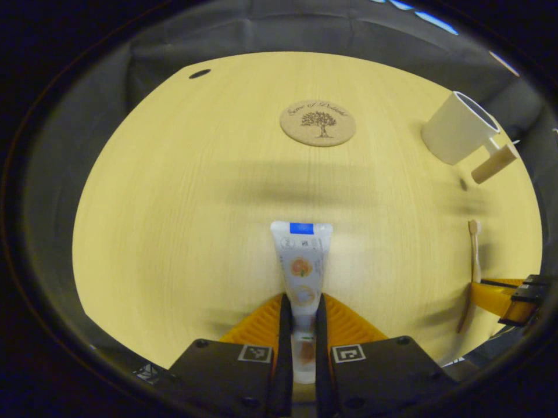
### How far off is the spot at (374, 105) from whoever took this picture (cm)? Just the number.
23.7

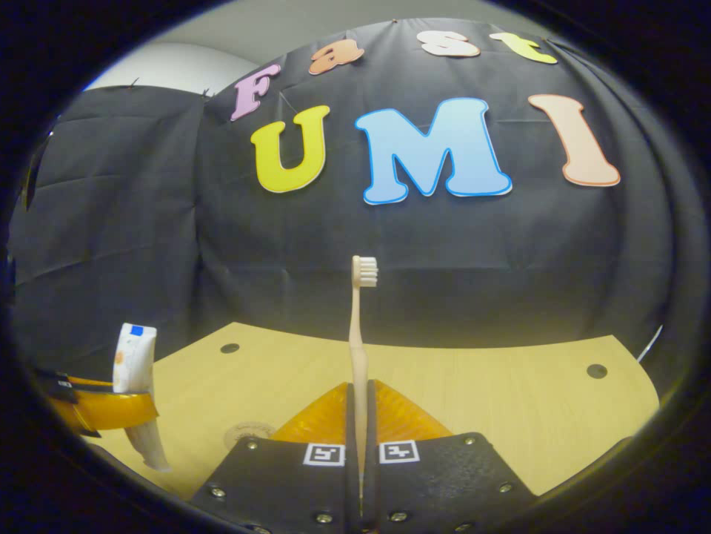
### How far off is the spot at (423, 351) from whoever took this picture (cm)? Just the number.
47.1

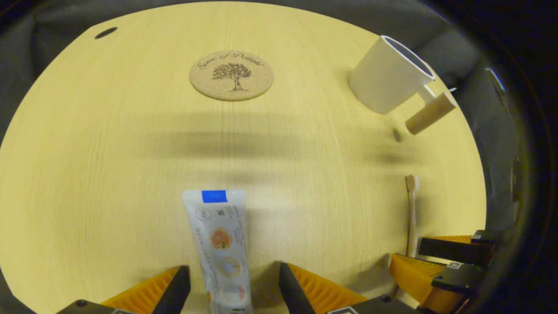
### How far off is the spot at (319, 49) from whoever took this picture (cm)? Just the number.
29.8

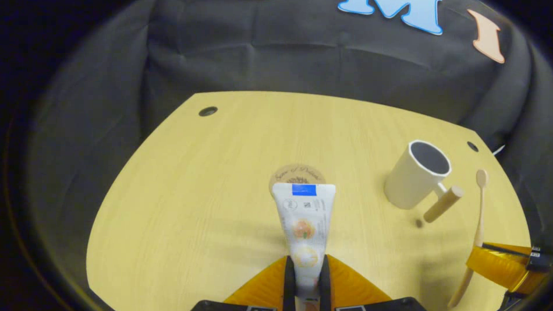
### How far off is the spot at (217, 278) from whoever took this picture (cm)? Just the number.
18.7

